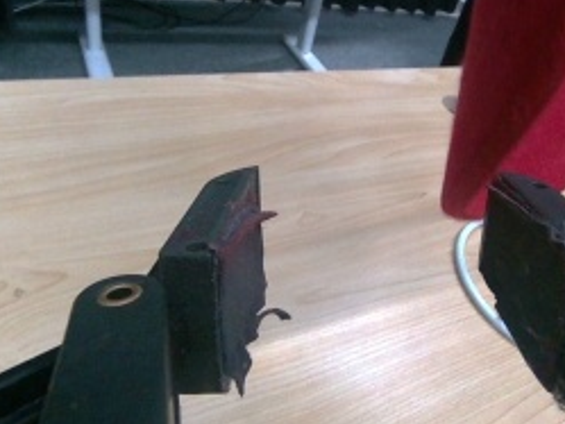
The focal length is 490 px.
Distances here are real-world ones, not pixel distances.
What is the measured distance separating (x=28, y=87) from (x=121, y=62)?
124.9 centimetres

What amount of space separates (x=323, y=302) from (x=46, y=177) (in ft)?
0.59

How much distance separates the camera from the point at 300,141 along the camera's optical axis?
387mm

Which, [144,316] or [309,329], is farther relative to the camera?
[309,329]

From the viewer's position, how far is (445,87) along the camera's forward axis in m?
0.52

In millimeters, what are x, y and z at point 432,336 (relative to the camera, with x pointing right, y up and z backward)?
(84, -69, -270)

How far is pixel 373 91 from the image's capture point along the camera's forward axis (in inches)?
18.66

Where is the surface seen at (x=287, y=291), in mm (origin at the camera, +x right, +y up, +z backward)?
(3, -44, -277)

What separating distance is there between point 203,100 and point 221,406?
0.25 meters

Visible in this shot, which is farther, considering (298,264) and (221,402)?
(298,264)

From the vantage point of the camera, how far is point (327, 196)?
344 mm

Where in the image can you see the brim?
[538, 57]

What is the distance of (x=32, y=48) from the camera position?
1.50 meters

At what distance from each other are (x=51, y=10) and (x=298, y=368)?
1808mm

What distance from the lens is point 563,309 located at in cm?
7.3

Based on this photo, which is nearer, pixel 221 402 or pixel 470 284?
pixel 221 402

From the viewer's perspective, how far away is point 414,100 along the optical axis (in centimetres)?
47.8

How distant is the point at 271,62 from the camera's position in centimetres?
170.5
